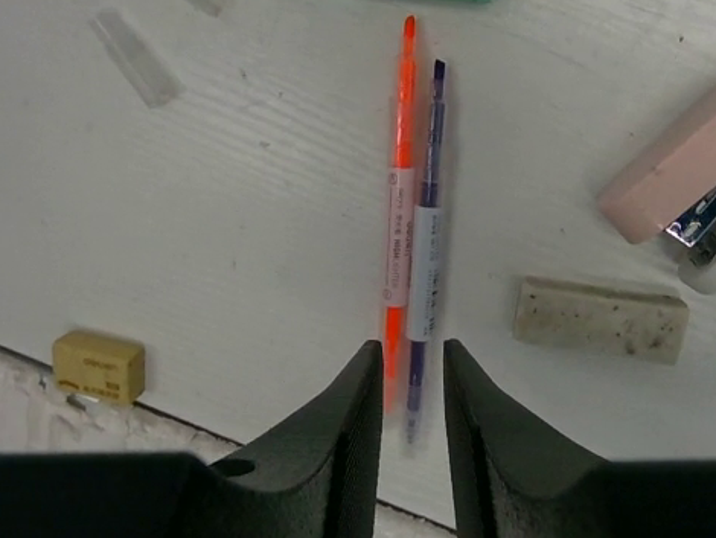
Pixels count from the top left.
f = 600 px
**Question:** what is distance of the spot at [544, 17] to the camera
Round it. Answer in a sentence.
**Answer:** Along the camera's viewing axis, the spot at [544, 17] is 7 in out.

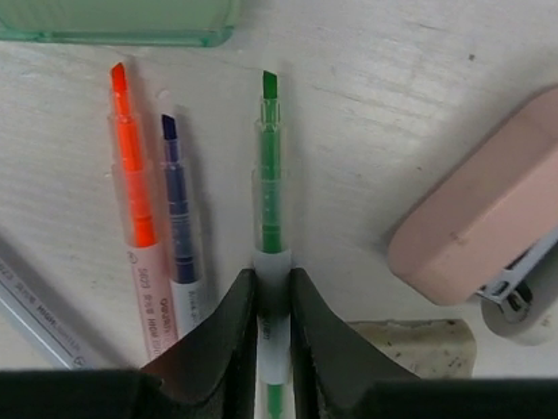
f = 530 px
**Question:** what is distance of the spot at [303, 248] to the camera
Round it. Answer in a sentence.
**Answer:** Along the camera's viewing axis, the spot at [303, 248] is 6 in out.

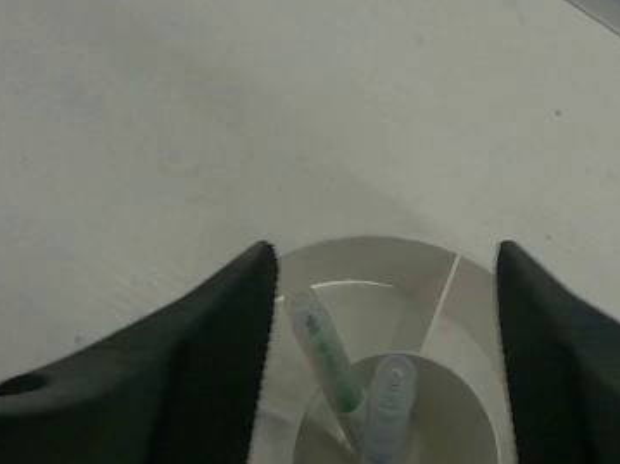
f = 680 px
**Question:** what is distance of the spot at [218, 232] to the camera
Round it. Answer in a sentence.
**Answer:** Along the camera's viewing axis, the spot at [218, 232] is 13 in out.

